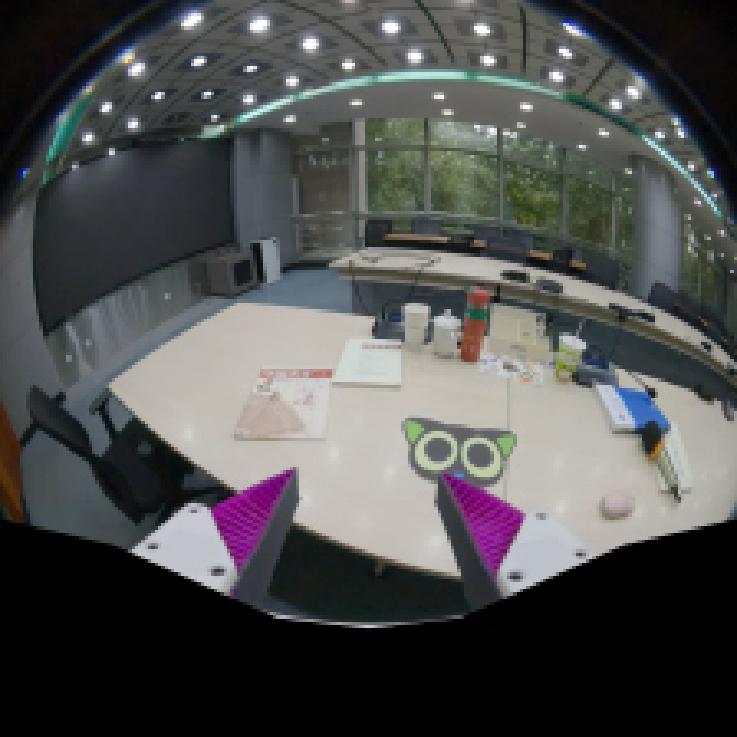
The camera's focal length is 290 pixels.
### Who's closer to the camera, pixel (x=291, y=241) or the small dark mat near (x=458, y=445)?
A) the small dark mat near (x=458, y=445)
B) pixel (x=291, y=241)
A)

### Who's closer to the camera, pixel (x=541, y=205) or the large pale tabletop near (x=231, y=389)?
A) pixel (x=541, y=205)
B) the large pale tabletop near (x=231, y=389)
B)

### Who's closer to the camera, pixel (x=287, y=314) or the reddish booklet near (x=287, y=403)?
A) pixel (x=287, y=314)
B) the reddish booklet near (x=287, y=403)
B)

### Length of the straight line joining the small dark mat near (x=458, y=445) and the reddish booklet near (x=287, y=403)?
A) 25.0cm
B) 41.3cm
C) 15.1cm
B)

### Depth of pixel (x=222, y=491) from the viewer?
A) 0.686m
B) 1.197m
B)

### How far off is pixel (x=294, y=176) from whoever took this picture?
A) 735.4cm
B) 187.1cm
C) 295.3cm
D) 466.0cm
D)

